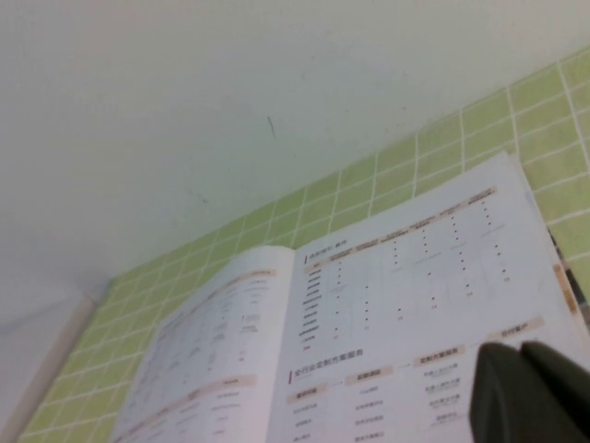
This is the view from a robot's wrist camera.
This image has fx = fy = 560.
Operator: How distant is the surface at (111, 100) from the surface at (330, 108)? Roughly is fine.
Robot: 10 inches
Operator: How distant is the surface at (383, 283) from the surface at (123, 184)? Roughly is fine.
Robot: 16 inches
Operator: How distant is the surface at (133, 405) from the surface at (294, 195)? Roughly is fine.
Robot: 12 inches
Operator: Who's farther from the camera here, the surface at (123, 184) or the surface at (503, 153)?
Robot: the surface at (123, 184)
